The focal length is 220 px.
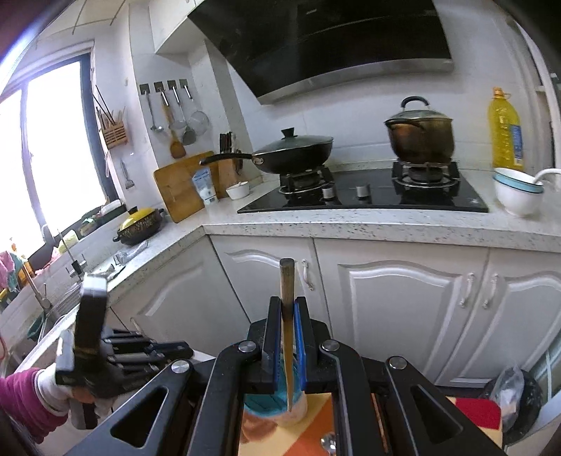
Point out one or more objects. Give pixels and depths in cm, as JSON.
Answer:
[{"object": "chopstick", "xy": [286, 309], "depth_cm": 11.6}]

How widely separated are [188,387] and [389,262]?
0.503m

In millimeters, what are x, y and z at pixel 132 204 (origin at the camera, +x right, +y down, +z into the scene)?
(-850, -249, 991)

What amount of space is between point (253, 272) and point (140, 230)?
56.9cm

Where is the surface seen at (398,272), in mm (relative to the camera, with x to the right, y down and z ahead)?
(280, 57, 466)

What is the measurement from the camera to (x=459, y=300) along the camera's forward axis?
15.53 inches

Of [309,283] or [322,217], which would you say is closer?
[322,217]

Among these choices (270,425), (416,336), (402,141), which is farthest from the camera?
(416,336)

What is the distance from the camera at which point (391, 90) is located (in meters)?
0.629

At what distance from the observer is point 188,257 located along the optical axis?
2.449ft

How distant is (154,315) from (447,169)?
43.01 inches

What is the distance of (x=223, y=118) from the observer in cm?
98.8

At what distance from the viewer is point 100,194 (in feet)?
2.808

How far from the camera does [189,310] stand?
2.494ft

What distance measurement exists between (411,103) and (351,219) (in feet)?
2.161

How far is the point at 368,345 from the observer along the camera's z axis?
0.664 m

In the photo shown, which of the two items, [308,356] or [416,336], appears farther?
[416,336]

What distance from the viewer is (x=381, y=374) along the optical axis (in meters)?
0.064
